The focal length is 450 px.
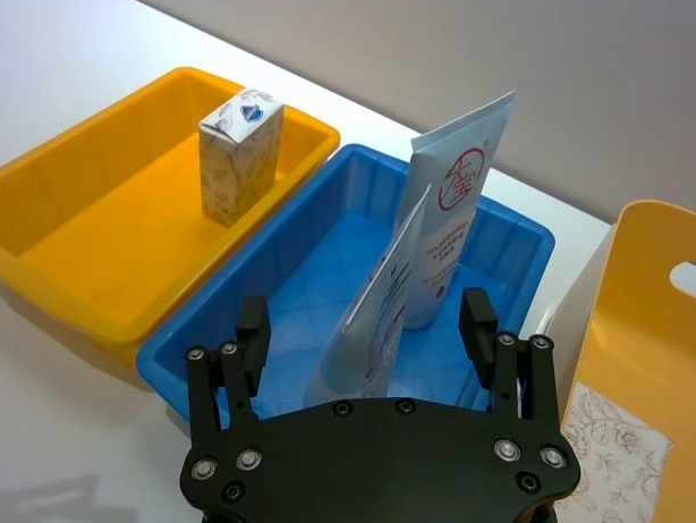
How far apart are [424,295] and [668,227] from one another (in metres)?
0.162

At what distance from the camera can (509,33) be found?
367mm

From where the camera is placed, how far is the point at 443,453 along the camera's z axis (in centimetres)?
10.4

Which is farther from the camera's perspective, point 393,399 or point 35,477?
point 35,477

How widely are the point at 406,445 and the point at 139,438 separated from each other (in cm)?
23.3

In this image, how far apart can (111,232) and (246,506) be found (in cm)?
32.9

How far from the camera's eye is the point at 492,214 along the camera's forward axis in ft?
1.091

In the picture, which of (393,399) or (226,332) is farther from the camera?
(226,332)

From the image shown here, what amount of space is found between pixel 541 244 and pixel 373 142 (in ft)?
0.733

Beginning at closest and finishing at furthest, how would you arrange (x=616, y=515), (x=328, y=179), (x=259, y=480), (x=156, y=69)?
(x=259, y=480)
(x=616, y=515)
(x=328, y=179)
(x=156, y=69)

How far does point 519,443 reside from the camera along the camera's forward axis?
10.6cm

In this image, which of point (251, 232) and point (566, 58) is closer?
point (251, 232)

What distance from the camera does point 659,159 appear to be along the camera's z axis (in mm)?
365

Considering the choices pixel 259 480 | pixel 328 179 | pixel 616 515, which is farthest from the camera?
pixel 328 179

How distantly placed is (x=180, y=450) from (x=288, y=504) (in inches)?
8.33

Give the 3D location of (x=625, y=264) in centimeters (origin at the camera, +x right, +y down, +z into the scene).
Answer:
(20.0, 0.2, 31.9)

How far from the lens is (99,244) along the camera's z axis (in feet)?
1.169

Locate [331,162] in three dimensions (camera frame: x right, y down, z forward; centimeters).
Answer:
(-1.3, -7.7, 34.9)

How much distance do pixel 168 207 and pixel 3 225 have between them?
11.6cm

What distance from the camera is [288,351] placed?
32.1cm

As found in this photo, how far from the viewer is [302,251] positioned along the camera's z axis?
35.5 centimetres

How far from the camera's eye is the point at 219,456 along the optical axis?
108mm

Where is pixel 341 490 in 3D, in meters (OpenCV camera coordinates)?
(-0.001, 0.050, 0.097)
